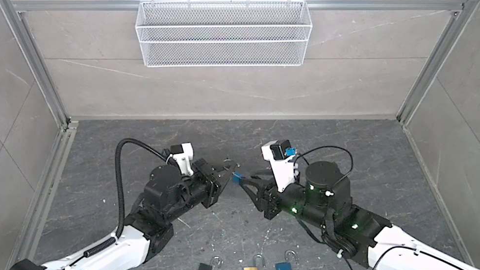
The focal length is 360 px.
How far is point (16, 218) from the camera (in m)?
1.016
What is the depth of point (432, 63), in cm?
107.8
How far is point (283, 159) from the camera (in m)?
0.646
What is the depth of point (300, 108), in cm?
124.0
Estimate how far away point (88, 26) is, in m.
1.000
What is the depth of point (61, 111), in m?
1.217
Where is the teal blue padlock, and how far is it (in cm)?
(284, 269), 88.7 cm
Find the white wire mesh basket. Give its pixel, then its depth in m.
(165, 40), 0.956 m
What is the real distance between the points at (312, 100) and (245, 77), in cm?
25.7
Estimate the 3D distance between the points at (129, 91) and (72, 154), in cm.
27.0
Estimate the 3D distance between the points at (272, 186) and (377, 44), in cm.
64.2
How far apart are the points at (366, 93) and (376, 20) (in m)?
0.269
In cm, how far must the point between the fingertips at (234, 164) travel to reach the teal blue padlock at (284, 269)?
30.8
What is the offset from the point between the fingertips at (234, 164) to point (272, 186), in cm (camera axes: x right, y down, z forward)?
6.7, 3.8, -10.9
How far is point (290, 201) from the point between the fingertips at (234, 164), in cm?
17.6
